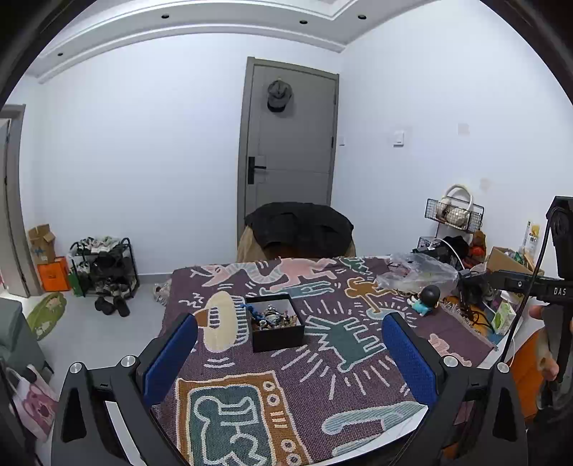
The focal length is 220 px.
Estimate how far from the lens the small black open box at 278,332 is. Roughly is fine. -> Approximately 40 cm.
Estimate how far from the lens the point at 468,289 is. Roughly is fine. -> Approximately 52 cm.
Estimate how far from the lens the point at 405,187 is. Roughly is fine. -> Approximately 117 cm.
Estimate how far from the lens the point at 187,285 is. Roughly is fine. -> Approximately 59 cm.
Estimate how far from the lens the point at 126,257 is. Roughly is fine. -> Approximately 156 cm.
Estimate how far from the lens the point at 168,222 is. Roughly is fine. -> Approximately 169 cm.
